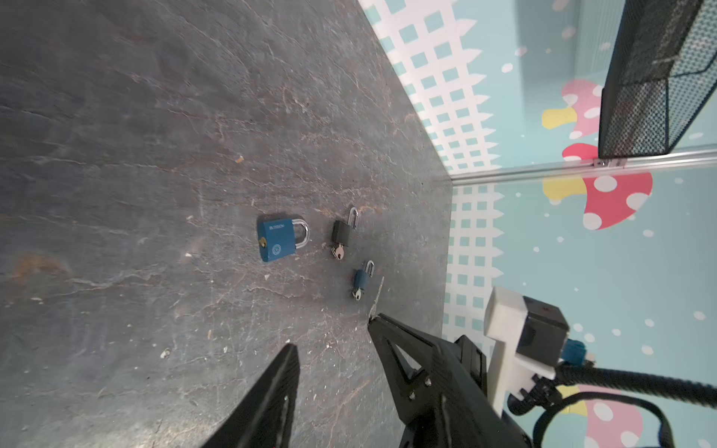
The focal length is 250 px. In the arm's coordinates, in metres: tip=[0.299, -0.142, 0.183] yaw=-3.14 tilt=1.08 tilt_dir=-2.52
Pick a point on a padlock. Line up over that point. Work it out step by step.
Padlock: at (277, 235)
Spot straight below the gripper: (167, 299)
Gap right in the image ~ 0.085 m
Gap up in the image ~ 0.045 m
Image right, in the arm's axes = (cos(yaw), sin(yaw)) = (cos(-3.14), sin(-3.14)) = (-1.000, -0.002)
Image up, in the arm's axes = (-sin(yaw), cos(yaw)) = (0.002, -1.000)
Move = gap right * image right + gap up * image up = 0.085 * (-1.000, -0.002) + 0.045 * (0.002, -1.000) = (-0.085, -0.045) m
Goal = tip + move = (0.299, -0.142) + (-0.085, -0.045) = (0.214, -0.187) m
Length of the move = sqrt((-0.085)**2 + (-0.045)**2) = 0.096 m
Lined up to begin with (within 0.02 m)? 0.096 >= 0.02, so no
